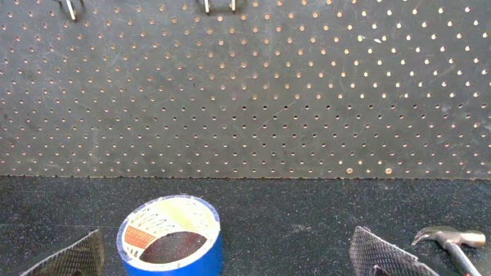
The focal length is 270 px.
fingertip-to-hammer at <450, 237> distance ... 27.5 centimeters
the tape roll at <169, 233> distance from fingertips ... 21.8 centimeters
the pegboard at <306, 88> L/R of the jaws ... right
forward gripper travel left to the pegboard at <306, 88> ... 24.0 centimeters
